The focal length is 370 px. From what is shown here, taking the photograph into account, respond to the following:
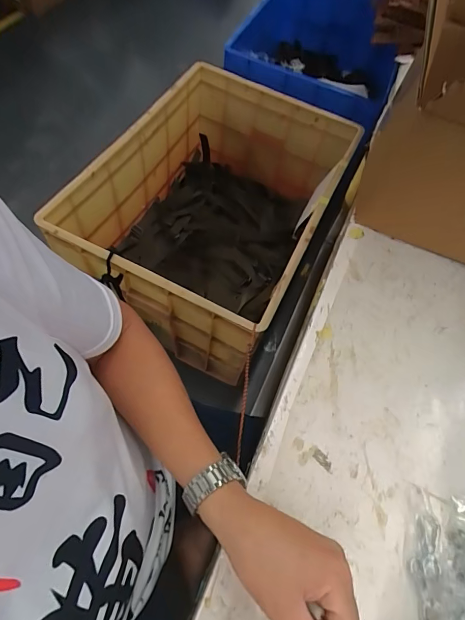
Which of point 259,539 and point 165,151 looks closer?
point 259,539

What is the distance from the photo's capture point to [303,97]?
1.330 m

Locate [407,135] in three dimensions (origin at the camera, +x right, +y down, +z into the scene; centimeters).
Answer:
(25.8, -25.7, 54.4)

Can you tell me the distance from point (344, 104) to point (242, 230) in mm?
543

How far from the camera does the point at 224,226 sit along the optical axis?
1.405 meters

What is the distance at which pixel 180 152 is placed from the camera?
1.428 metres

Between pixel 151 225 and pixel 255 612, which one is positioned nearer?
pixel 255 612

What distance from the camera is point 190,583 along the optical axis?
0.621 meters

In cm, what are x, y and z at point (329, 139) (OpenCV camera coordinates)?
(33.8, -59.4, 129.1)

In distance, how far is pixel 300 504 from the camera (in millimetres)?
390

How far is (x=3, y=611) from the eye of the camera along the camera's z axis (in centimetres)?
23.4

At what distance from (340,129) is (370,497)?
1192 mm

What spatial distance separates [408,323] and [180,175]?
1208mm

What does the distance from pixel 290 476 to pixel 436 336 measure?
282 millimetres

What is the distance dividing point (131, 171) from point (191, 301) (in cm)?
56.2

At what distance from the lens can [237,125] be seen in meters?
1.390

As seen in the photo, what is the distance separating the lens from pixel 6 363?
22.4cm

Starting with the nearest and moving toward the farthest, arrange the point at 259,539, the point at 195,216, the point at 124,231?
the point at 259,539
the point at 124,231
the point at 195,216

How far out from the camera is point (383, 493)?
410 millimetres

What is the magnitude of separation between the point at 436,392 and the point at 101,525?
1.346ft

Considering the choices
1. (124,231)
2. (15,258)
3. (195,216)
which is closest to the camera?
(15,258)

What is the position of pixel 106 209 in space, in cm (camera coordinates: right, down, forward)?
(-38.4, -30.4, 112.3)

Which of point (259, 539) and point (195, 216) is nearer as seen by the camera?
point (259, 539)
